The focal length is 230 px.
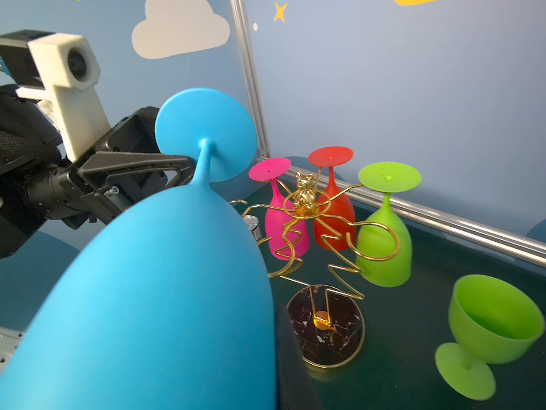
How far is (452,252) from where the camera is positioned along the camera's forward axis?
565 mm

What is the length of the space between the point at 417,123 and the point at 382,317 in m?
0.399

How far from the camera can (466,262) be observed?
0.539 m

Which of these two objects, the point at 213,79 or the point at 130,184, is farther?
the point at 213,79

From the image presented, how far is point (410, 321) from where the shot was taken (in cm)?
46.9

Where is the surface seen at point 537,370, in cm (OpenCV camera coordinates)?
(40.4, 23.6, 38.7)

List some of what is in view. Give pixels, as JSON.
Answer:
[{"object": "bowl", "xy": [167, 301]}, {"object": "wine glass rack", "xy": [326, 326]}]

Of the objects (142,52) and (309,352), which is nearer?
(309,352)

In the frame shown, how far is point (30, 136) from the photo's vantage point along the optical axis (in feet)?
0.647

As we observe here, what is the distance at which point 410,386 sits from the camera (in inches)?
15.63

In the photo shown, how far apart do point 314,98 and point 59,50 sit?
2.095ft

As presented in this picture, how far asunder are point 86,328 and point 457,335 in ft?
1.421

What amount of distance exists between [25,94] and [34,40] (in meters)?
0.055

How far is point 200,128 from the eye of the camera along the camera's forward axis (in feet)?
0.528

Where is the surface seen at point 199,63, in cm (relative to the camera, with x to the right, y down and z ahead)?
(-23.3, -41.9, 69.0)

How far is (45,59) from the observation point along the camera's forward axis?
0.477ft

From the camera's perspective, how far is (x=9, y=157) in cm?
19.6

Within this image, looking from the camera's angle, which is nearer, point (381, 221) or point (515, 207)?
point (381, 221)
